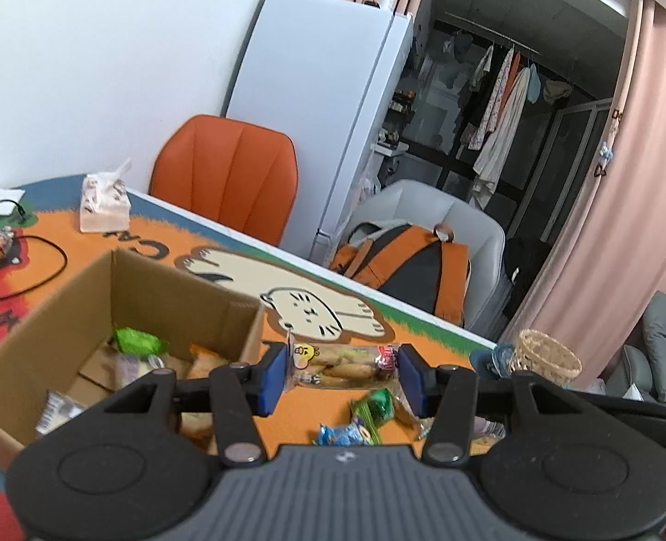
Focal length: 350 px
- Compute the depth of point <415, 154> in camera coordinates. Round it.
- I'd say 309 cm.
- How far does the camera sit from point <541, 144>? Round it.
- Around 271 cm.
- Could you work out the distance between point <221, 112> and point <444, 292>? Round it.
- Roughly 101 cm.
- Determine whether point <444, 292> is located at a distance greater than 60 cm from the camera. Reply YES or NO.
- YES
